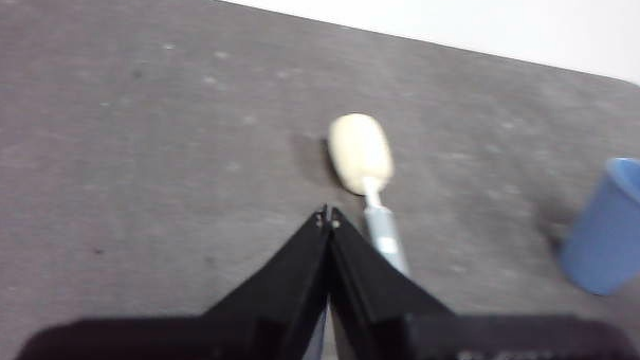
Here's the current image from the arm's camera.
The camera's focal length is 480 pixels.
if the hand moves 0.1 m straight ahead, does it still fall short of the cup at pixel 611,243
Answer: yes
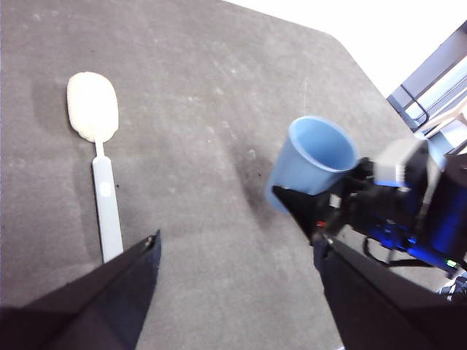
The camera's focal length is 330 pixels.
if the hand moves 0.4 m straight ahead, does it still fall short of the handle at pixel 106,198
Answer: no
